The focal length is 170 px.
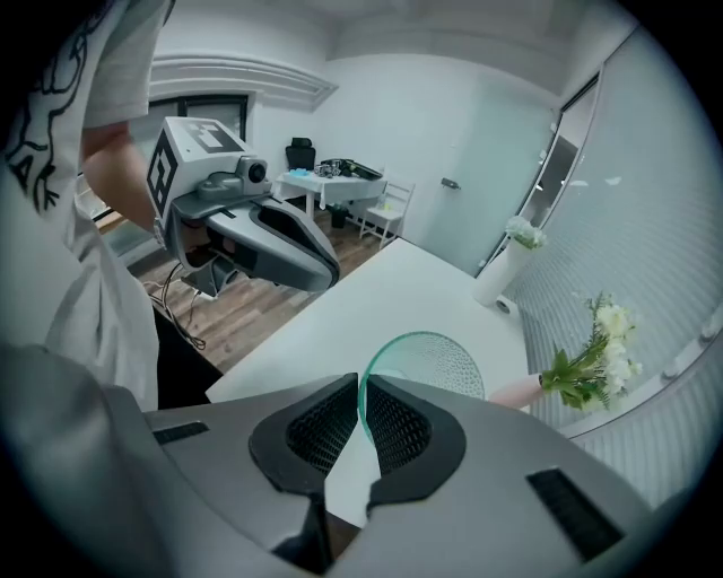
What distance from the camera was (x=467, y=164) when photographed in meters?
1.369

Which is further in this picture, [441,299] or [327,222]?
[327,222]

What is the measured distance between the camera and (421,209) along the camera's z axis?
6.305 ft

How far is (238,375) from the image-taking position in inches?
9.44

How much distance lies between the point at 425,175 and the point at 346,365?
84.81 inches

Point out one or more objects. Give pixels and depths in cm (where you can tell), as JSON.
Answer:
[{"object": "tall white vase", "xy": [505, 271], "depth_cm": 42.7}, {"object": "cup", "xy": [435, 358]}, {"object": "white table", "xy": [383, 296], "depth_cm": 44.7}]

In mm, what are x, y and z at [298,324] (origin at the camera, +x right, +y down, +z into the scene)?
(-132, 71, 337)

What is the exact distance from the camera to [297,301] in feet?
4.288

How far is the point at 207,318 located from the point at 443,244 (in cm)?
251.6

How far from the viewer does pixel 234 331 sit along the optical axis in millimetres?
1011

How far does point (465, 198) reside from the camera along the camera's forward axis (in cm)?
156.2

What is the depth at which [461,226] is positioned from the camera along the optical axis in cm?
174.7

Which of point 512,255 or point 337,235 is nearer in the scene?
point 512,255

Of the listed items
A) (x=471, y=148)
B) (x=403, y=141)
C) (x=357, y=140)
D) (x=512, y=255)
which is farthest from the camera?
(x=357, y=140)

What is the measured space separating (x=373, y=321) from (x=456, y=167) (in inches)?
78.87

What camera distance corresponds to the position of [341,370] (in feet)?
0.956

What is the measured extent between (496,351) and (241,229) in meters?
0.576

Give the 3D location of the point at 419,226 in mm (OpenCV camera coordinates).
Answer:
(735, -825, 2049)
